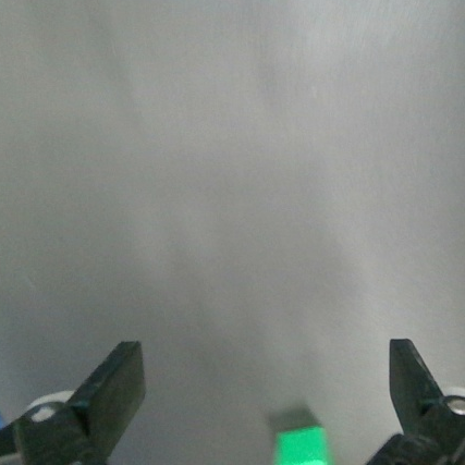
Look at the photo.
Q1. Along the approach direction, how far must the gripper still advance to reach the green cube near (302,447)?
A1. 14.8 cm.

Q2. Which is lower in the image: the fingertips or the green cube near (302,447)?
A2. The green cube near (302,447).

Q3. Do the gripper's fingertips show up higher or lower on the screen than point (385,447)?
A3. Higher.

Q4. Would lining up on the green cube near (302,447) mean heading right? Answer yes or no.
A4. Yes.

